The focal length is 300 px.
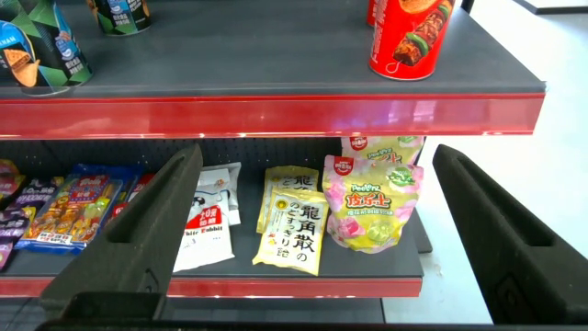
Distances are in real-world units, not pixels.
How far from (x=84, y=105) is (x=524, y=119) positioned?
0.434m

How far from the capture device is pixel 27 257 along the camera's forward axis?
655mm

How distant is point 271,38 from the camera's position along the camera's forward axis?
1.266 ft

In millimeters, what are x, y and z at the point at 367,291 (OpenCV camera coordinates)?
(162, 264, 639)

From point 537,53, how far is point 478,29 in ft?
8.201

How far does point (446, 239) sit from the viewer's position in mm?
1165

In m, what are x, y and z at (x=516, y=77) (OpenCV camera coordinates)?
(0.228, -0.089, 0.301)

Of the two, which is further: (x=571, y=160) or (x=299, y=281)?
(x=571, y=160)

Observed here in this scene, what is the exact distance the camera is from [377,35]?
0.926 ft

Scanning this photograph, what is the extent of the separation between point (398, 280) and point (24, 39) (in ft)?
2.217

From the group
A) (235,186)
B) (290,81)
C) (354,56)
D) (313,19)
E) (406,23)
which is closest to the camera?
(406,23)

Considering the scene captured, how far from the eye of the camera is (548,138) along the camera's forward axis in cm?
162.4

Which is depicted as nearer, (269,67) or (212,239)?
(269,67)

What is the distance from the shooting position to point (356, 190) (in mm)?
573

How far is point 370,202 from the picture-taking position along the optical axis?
1.894ft

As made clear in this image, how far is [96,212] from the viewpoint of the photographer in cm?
69.7

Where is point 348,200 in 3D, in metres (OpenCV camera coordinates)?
(0.112, 0.067, 0.584)

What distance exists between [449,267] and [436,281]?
3.21 inches

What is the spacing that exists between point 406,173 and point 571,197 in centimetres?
130.0

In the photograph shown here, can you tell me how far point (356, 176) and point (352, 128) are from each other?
0.285 m

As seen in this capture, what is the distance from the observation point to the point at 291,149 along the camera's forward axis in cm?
77.4

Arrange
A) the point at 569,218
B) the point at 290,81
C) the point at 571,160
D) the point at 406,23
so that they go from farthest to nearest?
the point at 571,160, the point at 569,218, the point at 290,81, the point at 406,23
